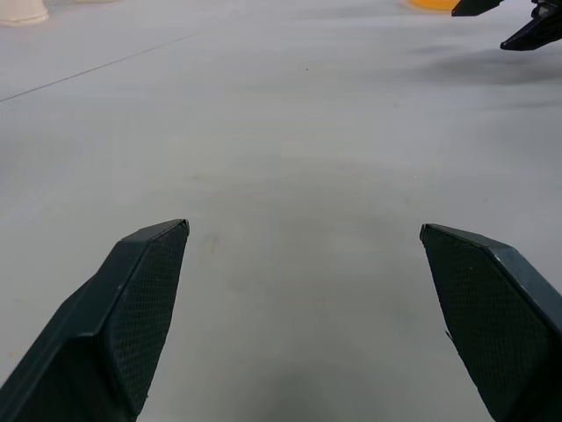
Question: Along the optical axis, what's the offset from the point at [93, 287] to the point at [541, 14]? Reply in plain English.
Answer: With the point at [93, 287] set to zero depth, the point at [541, 14] sits at 209 millimeters.

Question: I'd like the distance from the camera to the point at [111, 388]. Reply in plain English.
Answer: The camera is separated from the point at [111, 388] by 61 millimeters.

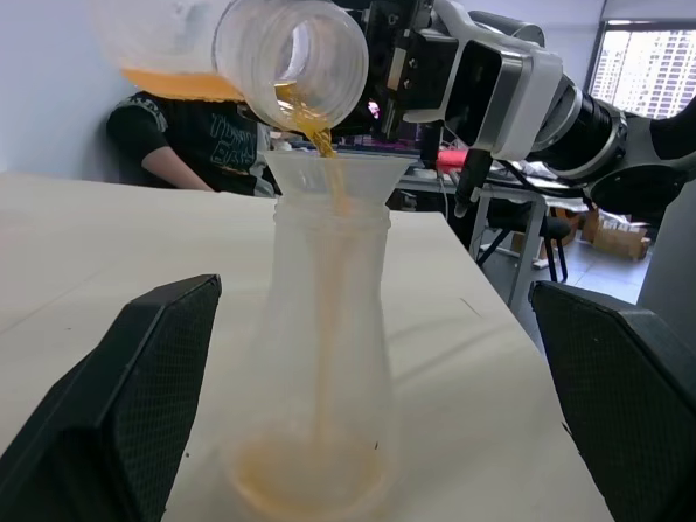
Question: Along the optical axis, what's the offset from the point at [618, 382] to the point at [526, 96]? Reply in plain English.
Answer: With the point at [618, 382] set to zero depth, the point at [526, 96] sits at 141 millimeters.

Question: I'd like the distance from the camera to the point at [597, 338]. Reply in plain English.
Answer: The camera is separated from the point at [597, 338] by 76 millimeters.

